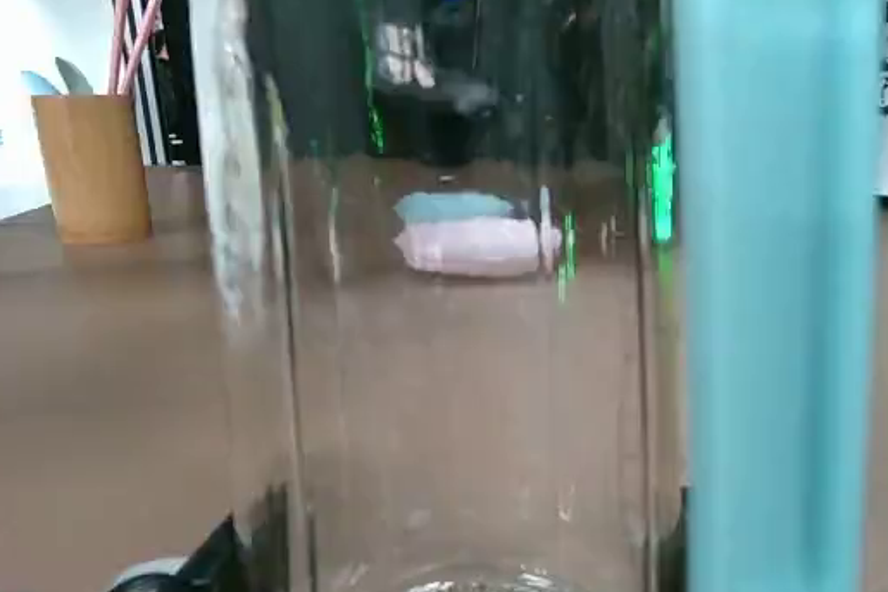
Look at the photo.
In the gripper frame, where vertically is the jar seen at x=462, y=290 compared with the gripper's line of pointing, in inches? About 2.2 inches up.
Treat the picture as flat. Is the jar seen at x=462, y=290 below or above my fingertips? The jar seen at x=462, y=290 appears above the fingertips in the picture.
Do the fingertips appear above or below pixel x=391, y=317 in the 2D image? The fingertips appear below pixel x=391, y=317 in the 2D image.
